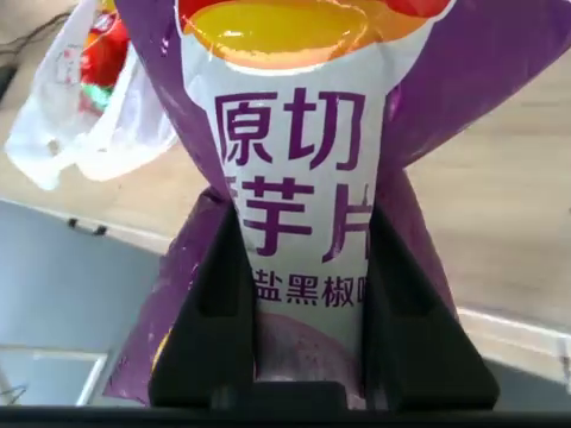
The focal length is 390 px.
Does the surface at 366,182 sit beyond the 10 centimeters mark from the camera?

No

